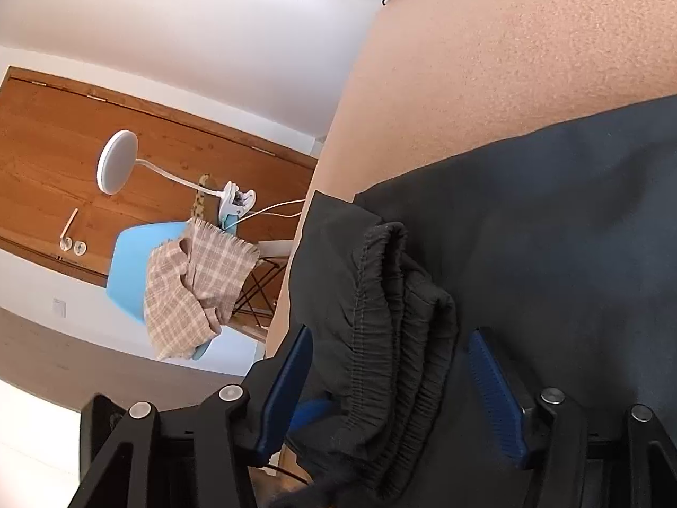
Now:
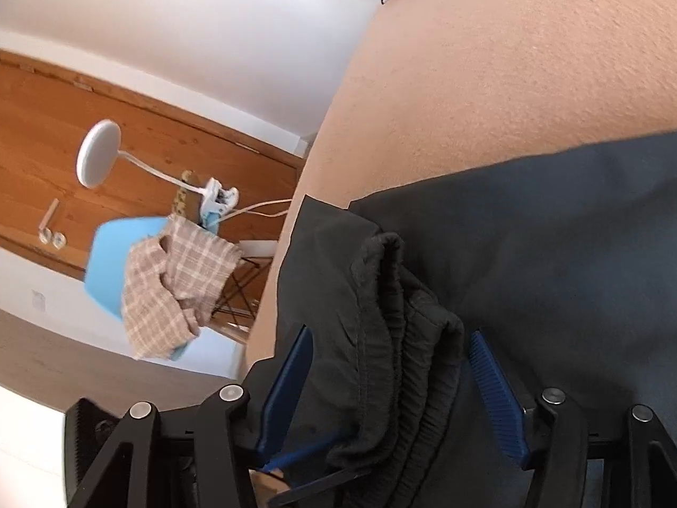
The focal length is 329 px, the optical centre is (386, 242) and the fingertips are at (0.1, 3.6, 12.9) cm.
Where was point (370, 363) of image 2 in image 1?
[368, 341]
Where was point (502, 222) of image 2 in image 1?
[486, 202]
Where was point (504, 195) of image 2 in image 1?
[486, 176]
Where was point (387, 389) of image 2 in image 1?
[386, 367]
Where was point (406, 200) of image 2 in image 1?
[404, 190]
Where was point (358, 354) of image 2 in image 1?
[354, 333]
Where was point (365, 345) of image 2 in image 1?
[362, 324]
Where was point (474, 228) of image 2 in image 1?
[462, 209]
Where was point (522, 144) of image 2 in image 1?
[505, 130]
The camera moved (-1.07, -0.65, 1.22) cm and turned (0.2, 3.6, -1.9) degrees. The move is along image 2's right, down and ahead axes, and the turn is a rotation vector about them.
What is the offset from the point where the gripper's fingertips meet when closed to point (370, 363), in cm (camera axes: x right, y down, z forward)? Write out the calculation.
Match in image 1: (368, 341)
Lens distortion: small
Without the rotation = (368, 341) rotated by (-0.2, -3.6, 1.9) degrees = (344, 342)
Parallax in x = 344 - 370 = -26 px
Pixels from centre = 344 - 386 = -42 px
Depth = (focal length × move right - pixels from centre × move ahead) / parallax = (329 × (-1.07) - (-42) × 1.22) / (-26) = (-352.03 - (-51.24)) / (-26) = -300.79 / (-26) = 11.6 cm
Right of the camera ≈ -0.6 cm
Down from the camera ≈ 4.5 cm
Offset = (right, down, depth) - fingertips = (-0.6, 4.5, 11.6) - (0.1, 3.6, 12.9) = (-0.7, 0.9, -1.3) cm
Between the fingers? yes
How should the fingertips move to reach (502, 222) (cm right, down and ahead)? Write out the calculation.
Match in image 1: (486, 202)
Lens distortion: small
Without the rotation = (486, 202) rotated by (-0.2, -3.6, 1.9) degrees = (465, 207)
Parallax in x = 465 - 502 = -37 px
Pixels from centre = 465 - 386 = 79 px
Depth = (focal length × move right - pixels from centre × move ahead) / parallax = (329 × (-1.07) - 79 × 1.22) / (-37) = (-352.03 - 96.38) / (-37) = -448.41 / (-37) = 12.1 cm
Right of the camera ≈ 4.5 cm
Down from the camera ≈ -0.7 cm
Offset = (right, down, depth) - fingertips = (4.5, -0.7, 12.1) - (0.1, 3.6, 12.9) = (4.4, -4.3, -0.8) cm
Between the fingers? no
